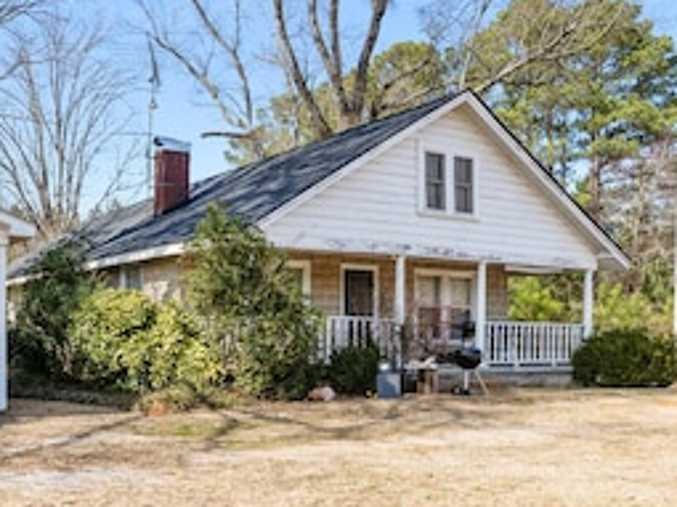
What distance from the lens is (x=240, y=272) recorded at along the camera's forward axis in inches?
498

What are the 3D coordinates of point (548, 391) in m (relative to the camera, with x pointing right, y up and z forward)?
(4.14, -2.94, 17.29)

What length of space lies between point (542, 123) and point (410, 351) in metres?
25.8

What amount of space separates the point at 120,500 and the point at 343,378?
29.6 feet

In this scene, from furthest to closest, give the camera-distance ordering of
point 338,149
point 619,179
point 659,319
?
point 619,179 > point 659,319 > point 338,149

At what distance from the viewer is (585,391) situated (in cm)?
1730

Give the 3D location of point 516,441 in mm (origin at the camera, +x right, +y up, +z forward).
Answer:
(1933, -2170, 9316)

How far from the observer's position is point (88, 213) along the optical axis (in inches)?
1527

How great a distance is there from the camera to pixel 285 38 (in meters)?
31.8

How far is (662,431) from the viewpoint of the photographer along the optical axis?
10.7 meters

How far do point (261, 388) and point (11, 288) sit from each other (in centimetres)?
1344

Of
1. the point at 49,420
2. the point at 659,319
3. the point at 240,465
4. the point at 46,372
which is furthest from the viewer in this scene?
the point at 659,319

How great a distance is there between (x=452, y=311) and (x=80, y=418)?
11.5 metres

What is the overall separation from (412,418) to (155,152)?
12.0 metres

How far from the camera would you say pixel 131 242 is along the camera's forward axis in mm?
17640

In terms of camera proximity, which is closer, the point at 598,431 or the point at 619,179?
the point at 598,431

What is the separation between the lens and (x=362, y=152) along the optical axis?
17.1m

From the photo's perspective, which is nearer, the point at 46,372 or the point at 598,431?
the point at 598,431

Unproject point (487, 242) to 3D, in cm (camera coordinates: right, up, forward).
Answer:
(320, 11, 1948)

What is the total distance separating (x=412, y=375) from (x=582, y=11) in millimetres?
18263

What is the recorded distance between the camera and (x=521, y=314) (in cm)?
2330

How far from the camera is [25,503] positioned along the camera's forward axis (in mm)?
5123

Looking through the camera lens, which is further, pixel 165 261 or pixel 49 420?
pixel 165 261
